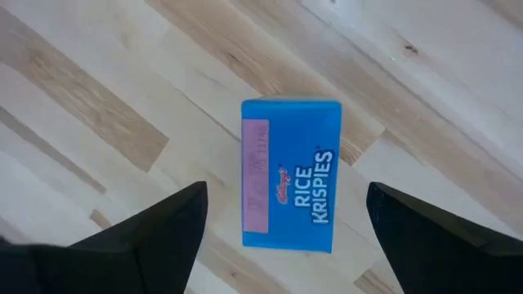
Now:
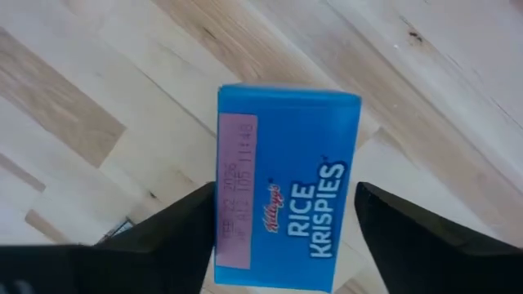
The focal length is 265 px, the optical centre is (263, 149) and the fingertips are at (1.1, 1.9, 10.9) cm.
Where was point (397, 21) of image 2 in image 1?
[393, 37]
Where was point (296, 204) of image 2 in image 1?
[299, 182]
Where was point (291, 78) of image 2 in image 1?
[303, 91]
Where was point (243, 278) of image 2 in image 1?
[263, 241]
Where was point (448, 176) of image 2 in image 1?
[453, 172]
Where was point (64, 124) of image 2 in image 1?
[121, 138]
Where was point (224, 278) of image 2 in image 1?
[249, 241]
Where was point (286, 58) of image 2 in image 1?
[298, 74]
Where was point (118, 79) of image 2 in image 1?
[163, 100]
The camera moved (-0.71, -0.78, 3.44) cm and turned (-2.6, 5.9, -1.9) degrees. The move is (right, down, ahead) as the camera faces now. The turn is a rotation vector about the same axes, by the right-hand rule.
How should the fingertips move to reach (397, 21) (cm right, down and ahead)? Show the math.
Match in image 1: (393, 37)
Lens distortion: small
Without the rotation = (393, 37) rotated by (2.6, -5.9, 1.9) degrees = (366, 32)
Parallax in x = 366 - 397 = -31 px
Pixels from centre = 366 - 263 = 103 px
Depth = (focal length × move right - pixels from centre × move ahead) / parallax = (265 × (-0.71) - 103 × 3.44) / (-31) = (-188.15 - 354.32) / (-31) = -542.47 / (-31) = 17.5 cm
Right of the camera ≈ 9.0 cm
Down from the camera ≈ -8.5 cm
From the fingertips = (right, down, depth) - fingertips = (9.0, -8.5, 17.5) - (1.1, 1.9, 10.9) = (7.9, -10.4, 6.6) cm
Would closing now pinch that exact spot? no
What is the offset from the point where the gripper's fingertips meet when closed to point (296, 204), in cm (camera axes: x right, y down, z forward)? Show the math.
Match in image 1: (299, 182)
Lens distortion: small
Without the rotation = (299, 182) rotated by (2.6, -5.9, 1.9) degrees = (270, 170)
Parallax in y = 170 - 204 = -34 px
Pixels from centre = 170 - 149 = 21 px
Depth = (focal length × move down - pixels from centre × move ahead) / parallax = (265 × (-0.78) - 21 × 3.44) / (-34) = (-206.7 - 72.24) / (-34) = -278.94 / (-34) = 8.2 cm
Right of the camera = (x - centre x) × depth / focal length = (296 - 263) × 8.2 / 265 = 1.0 cm
Down from the camera = (y - centre y) × depth / focal length = (204 - 149) × 8.2 / 265 = 1.7 cm
From the fingertips = (right, down, depth) - fingertips = (1.0, 1.7, 8.2) - (1.1, 1.9, 10.9) = (-0.1, -0.2, -2.7) cm
Would closing now pinch that exact spot? maybe
